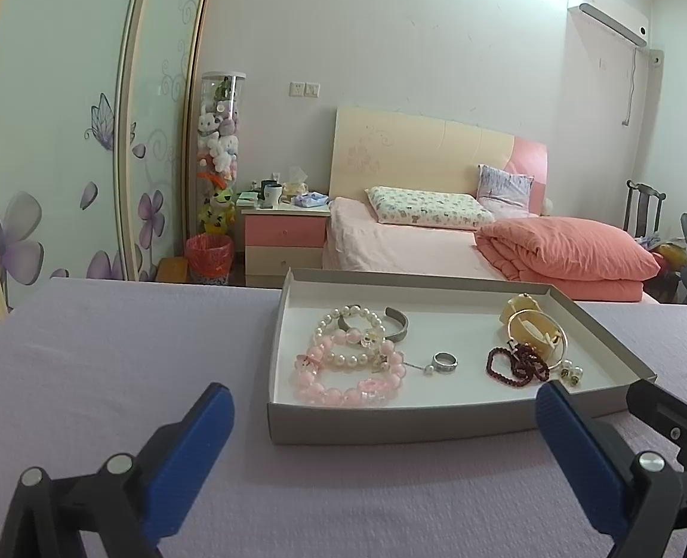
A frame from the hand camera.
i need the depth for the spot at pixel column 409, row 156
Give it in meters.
2.125
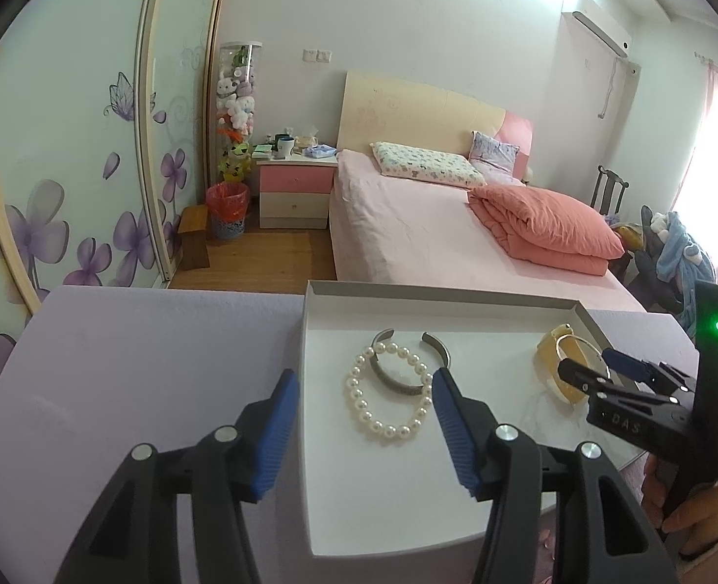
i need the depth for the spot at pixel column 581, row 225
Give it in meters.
1.037
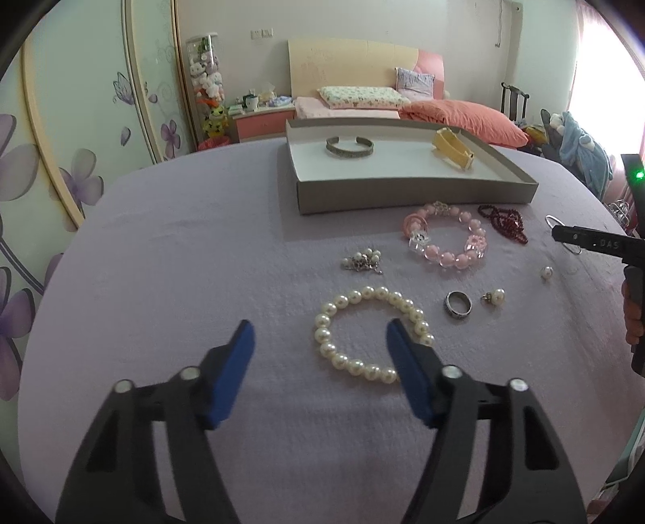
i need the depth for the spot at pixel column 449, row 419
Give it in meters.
0.052
